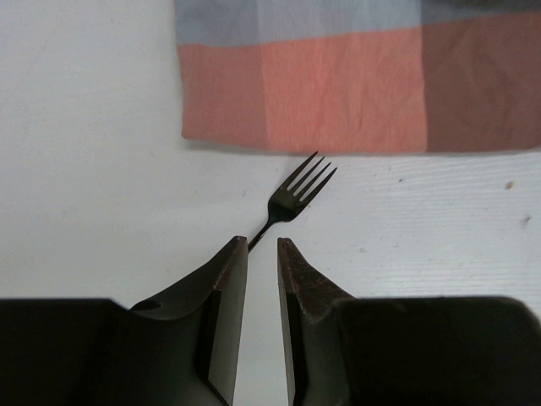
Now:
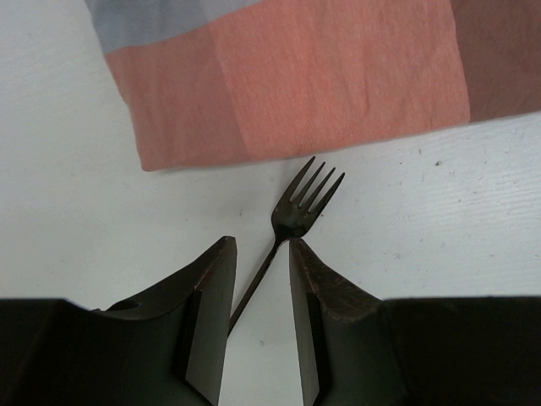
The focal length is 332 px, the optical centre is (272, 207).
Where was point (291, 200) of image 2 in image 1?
[288, 189]
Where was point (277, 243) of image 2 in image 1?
[269, 222]
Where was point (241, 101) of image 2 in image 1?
[270, 103]
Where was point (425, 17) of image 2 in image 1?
[406, 76]
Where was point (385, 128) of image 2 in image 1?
[369, 145]
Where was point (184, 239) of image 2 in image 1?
[188, 207]
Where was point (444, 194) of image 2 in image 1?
[402, 204]
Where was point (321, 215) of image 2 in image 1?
[308, 206]
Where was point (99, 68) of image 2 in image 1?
[163, 56]
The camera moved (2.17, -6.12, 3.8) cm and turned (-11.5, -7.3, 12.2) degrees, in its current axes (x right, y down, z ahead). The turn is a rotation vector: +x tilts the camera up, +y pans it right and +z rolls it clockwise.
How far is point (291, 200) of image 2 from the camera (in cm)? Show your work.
In image 1: (288, 189)
Lens distortion: small
Without the rotation = (288, 189) rotated by (11.5, 7.3, -12.2) degrees = (320, 112)
Shift in y = 112 - 200 = -88 px
Pixels from centre = 112 - 207 = -95 px
Depth = (focal length * move down - pixels from centre * move ahead) / shift = (332 * (-6.12) - (-95) * 3.8) / (-88) = (-2031.84 - (-361)) / (-88) = -1670.84 / (-88) = 19.0 cm
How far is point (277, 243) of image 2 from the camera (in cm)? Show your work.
In image 1: (269, 222)
Lens distortion: small
Without the rotation = (269, 222) rotated by (11.5, 7.3, -12.2) degrees = (308, 151)
Shift in y = 151 - 243 = -92 px
Pixels from centre = 151 - 207 = -56 px
Depth = (focal length * move down - pixels from centre * move ahead) / shift = (332 * (-6.12) - (-56) * 3.8) / (-92) = (-2031.84 - (-212.8)) / (-92) = -1819.04 / (-92) = 19.8 cm
